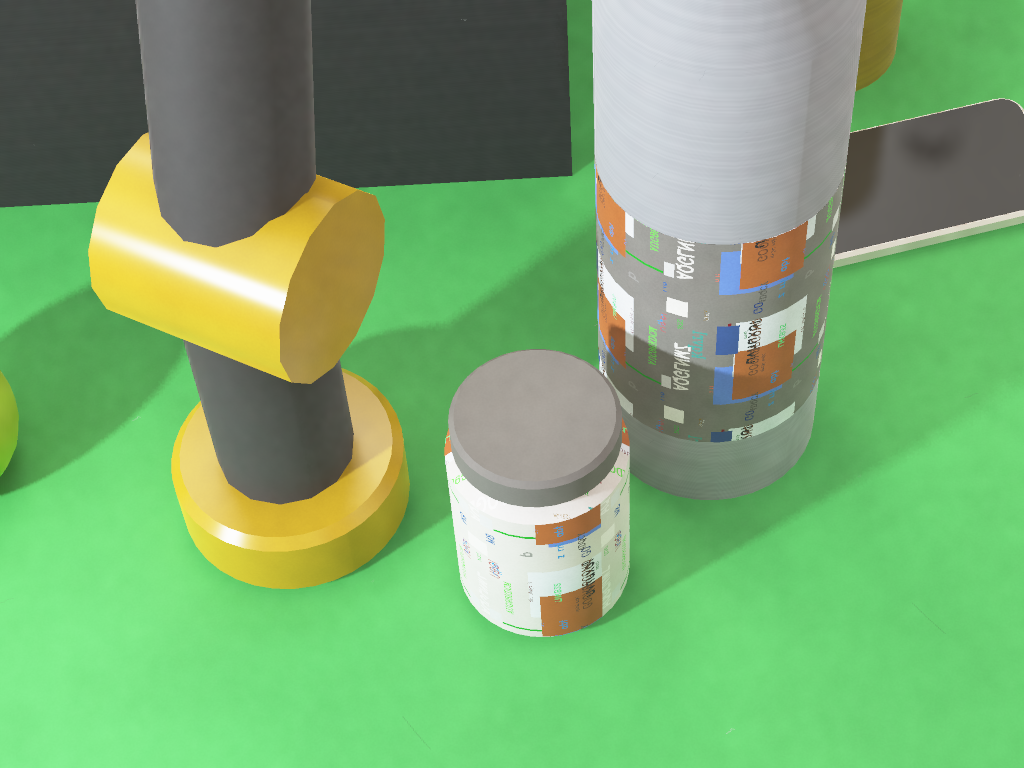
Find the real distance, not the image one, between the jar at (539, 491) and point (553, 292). 19.9cm.
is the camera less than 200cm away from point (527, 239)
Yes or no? Yes.
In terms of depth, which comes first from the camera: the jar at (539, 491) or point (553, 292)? The jar at (539, 491).
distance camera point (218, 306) 65.0cm.
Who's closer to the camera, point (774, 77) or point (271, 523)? Point (774, 77).
